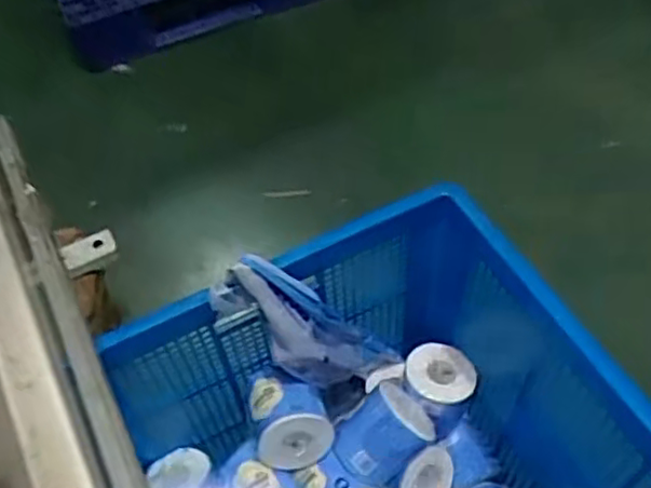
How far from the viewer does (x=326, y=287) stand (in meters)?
0.94

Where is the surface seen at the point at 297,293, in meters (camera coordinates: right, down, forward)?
(-0.034, 0.059, 0.845)

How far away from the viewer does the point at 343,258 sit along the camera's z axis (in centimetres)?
91.8

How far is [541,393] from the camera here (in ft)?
3.10

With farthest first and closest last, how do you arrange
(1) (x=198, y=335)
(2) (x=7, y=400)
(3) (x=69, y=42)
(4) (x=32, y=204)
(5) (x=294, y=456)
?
1. (3) (x=69, y=42)
2. (5) (x=294, y=456)
3. (1) (x=198, y=335)
4. (4) (x=32, y=204)
5. (2) (x=7, y=400)

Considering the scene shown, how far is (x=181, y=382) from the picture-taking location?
36.72 inches

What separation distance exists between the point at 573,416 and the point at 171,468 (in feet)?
1.85

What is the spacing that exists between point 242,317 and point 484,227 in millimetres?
315

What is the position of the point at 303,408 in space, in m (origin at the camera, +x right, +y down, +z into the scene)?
(-0.029, 0.222, 0.949)

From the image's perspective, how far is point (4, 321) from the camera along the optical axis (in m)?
0.52

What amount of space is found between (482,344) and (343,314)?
0.794 feet

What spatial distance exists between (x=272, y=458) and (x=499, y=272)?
1.290ft

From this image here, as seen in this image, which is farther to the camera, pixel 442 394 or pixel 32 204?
pixel 442 394

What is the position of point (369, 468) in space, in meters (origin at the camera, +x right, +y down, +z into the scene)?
(0.062, 0.314, 0.989)

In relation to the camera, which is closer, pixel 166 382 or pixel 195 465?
pixel 166 382

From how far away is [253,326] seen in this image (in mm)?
899

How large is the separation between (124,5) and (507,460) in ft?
4.48

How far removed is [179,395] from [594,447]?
0.53m

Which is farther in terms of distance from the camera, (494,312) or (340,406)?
(340,406)

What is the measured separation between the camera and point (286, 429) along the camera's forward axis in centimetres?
93.5

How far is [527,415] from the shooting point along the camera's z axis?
996 millimetres

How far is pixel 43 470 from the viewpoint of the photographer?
0.45m

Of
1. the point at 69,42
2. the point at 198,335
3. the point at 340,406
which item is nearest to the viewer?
the point at 198,335
